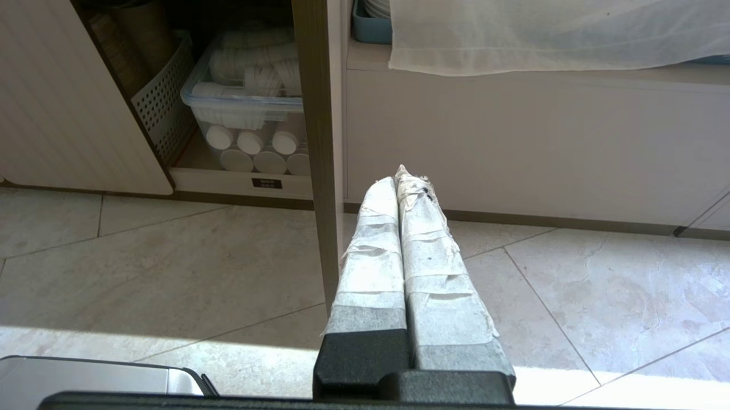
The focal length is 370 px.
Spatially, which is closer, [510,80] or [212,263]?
[510,80]

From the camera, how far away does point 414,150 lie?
783 mm

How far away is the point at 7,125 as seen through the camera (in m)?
0.76

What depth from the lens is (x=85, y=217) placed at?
0.92 m

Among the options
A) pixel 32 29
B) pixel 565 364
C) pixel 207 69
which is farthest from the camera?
pixel 207 69

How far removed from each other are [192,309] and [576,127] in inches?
34.31

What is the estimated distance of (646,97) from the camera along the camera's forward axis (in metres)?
0.65

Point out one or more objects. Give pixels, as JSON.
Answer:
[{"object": "open door", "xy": [325, 171]}]

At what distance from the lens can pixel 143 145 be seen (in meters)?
0.79

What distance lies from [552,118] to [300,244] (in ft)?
2.02

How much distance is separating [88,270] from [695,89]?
128.1cm

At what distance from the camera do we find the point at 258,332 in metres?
0.75

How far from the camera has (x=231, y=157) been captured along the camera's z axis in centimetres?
88.2

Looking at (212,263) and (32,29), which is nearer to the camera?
(32,29)

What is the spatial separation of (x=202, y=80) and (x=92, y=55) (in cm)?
21.3

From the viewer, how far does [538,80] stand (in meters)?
0.65

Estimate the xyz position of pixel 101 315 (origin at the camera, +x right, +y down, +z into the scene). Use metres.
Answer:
(-0.555, 0.227, 0.759)

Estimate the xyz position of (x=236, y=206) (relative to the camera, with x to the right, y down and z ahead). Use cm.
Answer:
(-34.2, -0.3, 96.6)
